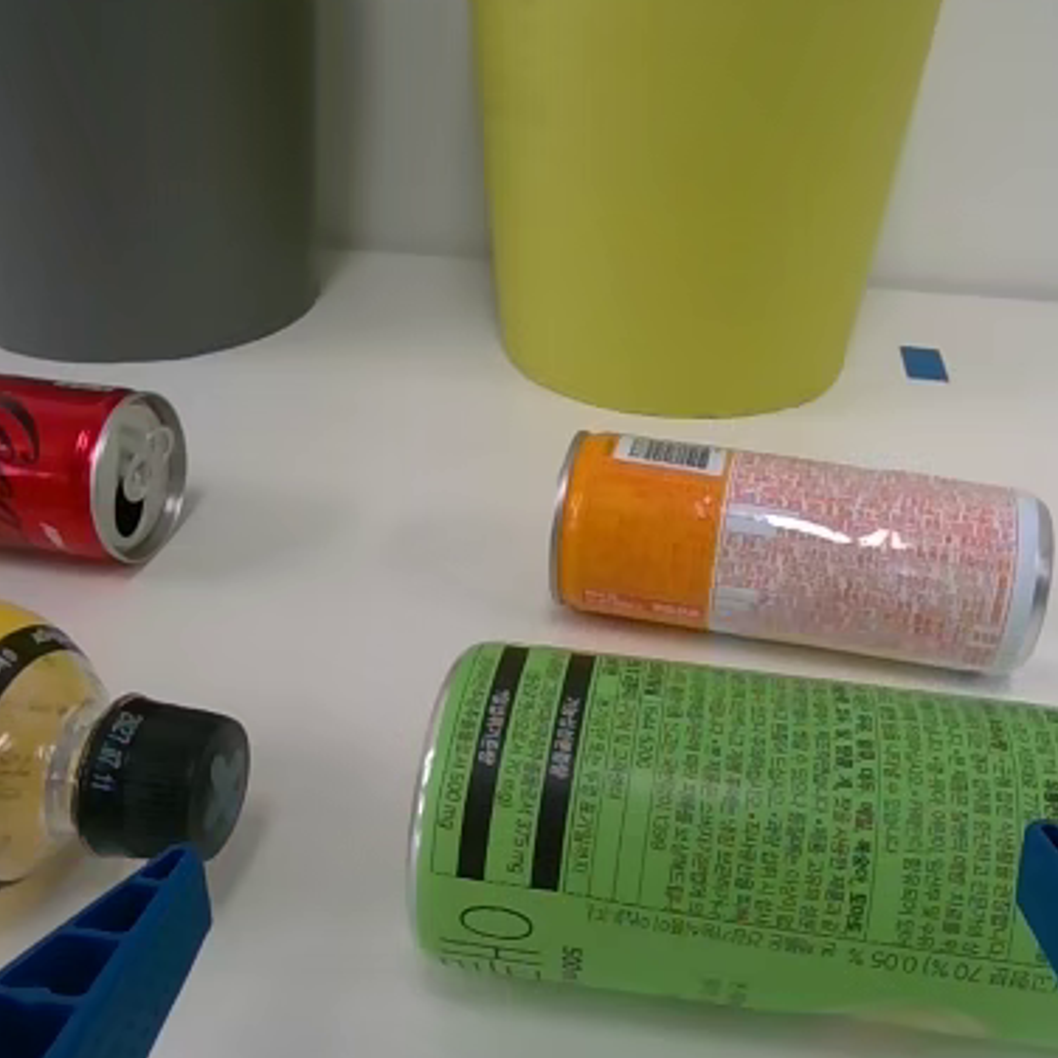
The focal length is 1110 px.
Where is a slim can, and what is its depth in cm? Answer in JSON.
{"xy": [803, 550], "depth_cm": 29.4}
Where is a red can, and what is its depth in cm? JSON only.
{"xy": [52, 462], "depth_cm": 31.1}
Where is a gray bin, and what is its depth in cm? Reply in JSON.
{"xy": [128, 23], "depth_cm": 38.9}
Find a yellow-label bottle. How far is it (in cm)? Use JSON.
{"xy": [57, 749], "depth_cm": 21.3}
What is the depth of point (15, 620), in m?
0.225
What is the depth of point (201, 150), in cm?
42.9
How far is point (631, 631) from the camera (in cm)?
32.6
